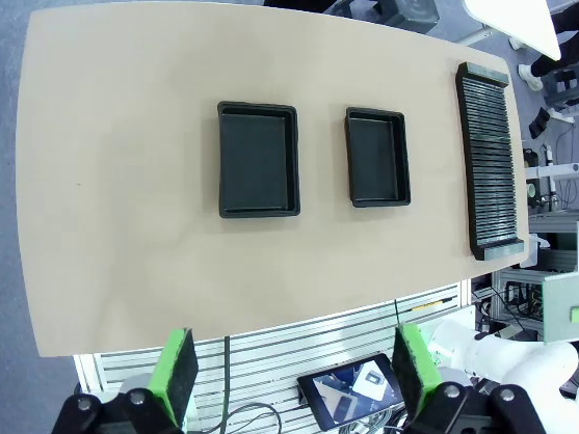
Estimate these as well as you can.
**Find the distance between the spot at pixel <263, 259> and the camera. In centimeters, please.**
About 64.1 centimeters.

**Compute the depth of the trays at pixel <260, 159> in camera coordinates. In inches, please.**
About 25.1 inches.

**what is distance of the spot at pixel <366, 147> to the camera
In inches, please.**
About 28.3 inches.

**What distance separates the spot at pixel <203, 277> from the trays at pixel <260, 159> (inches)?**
About 8.7 inches.

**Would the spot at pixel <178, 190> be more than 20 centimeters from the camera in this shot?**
Yes.

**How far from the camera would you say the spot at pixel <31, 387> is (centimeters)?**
About 117.1 centimeters.

